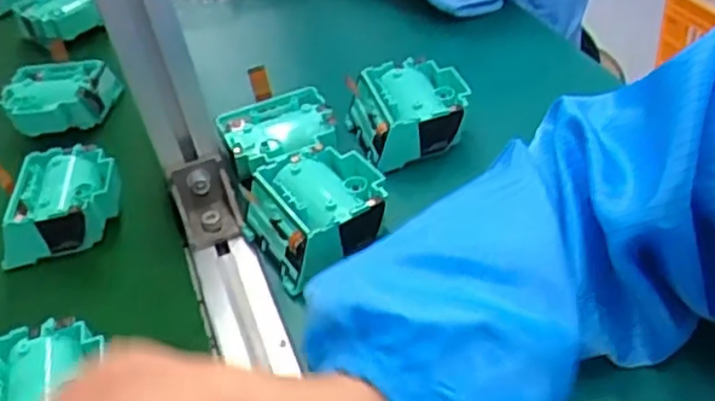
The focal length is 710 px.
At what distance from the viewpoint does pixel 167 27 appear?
42.6cm

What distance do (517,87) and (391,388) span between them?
39.0 cm

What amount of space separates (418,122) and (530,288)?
6.85 inches

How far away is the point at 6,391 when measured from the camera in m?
0.354

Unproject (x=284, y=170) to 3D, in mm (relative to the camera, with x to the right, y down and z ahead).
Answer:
(-45, -18, 442)

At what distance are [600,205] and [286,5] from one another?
48.1 centimetres

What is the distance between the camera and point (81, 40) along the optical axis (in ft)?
2.292

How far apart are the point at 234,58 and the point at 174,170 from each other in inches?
12.84

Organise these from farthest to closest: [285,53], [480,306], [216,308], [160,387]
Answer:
[285,53] → [216,308] → [480,306] → [160,387]

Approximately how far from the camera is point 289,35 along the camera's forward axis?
0.734 metres

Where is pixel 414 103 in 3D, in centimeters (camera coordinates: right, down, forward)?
(3.9, -6.6, 47.8)

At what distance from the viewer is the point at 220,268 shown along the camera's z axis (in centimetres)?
44.4

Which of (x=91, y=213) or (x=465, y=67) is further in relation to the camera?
(x=465, y=67)

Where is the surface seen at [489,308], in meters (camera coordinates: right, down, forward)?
(0.057, 0.047, 0.306)

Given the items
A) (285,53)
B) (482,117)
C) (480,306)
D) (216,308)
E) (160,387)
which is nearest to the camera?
(160,387)

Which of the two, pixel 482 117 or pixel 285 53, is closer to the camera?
pixel 482 117

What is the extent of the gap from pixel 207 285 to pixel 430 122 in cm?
17.8

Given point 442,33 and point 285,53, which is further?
point 285,53

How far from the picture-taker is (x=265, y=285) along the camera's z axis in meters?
0.430

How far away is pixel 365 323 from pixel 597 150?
0.138 meters

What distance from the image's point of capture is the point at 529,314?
0.312 meters

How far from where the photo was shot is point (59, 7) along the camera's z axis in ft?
2.267

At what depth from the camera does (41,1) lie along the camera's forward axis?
69.9 centimetres
